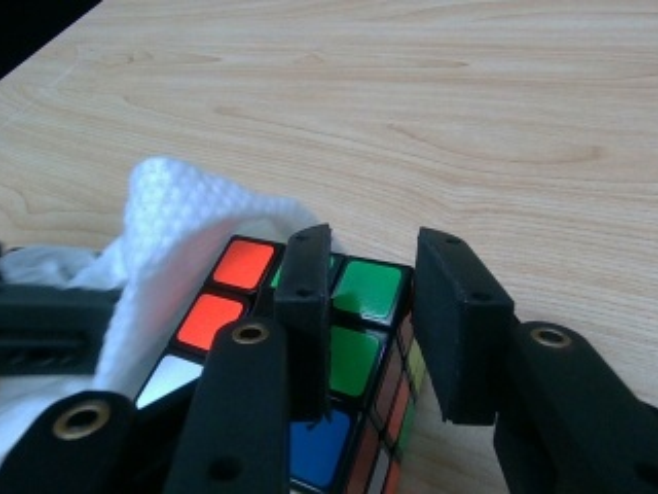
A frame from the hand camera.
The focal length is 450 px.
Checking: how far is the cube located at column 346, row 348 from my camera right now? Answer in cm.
about 9.0 centimetres

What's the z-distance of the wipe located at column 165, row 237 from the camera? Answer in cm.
about 9.6 centimetres

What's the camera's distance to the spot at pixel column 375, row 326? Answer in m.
about 0.092 metres

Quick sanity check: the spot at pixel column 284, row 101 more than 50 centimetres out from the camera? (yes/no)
no

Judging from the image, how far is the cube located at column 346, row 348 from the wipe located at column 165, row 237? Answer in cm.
about 4.5 centimetres

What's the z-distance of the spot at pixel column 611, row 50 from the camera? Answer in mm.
about 226 millimetres

